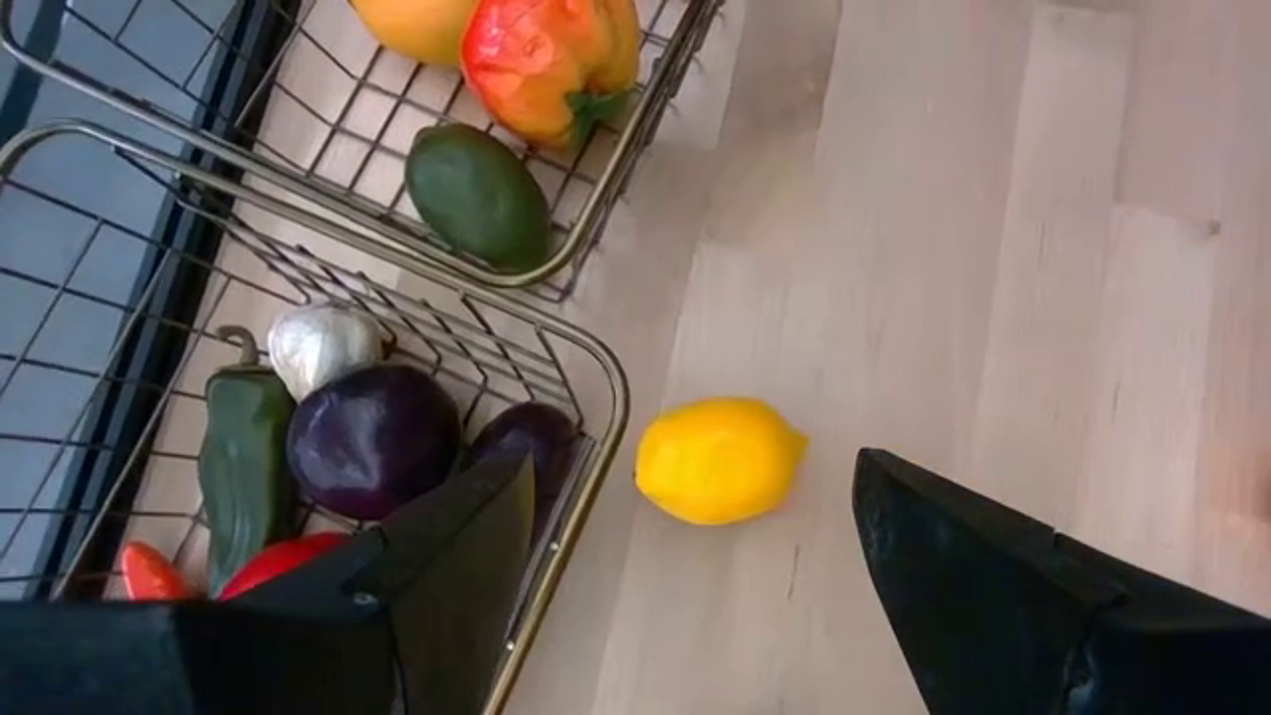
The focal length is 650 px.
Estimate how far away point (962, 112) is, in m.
0.31
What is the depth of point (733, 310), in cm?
30.5
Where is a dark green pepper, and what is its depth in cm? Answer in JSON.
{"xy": [245, 457], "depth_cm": 27.3}
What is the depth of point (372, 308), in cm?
32.1
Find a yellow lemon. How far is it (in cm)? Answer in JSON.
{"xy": [719, 457], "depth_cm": 24.9}
